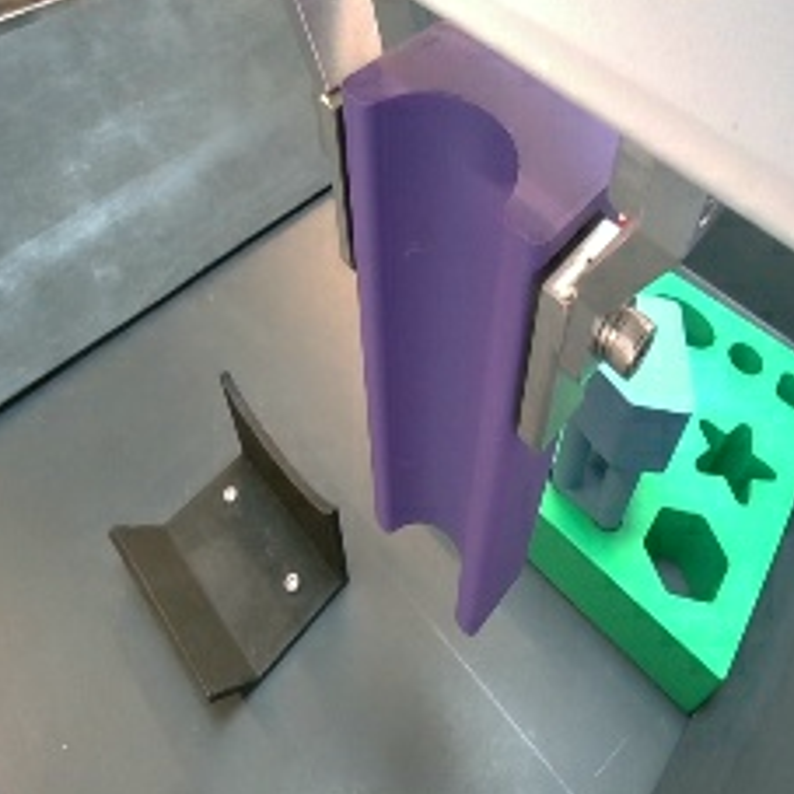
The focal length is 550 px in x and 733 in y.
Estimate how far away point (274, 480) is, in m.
0.392
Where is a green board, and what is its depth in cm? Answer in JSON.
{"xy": [648, 568], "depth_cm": 34.0}
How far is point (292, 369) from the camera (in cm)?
47.9
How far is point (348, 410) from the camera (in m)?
0.459
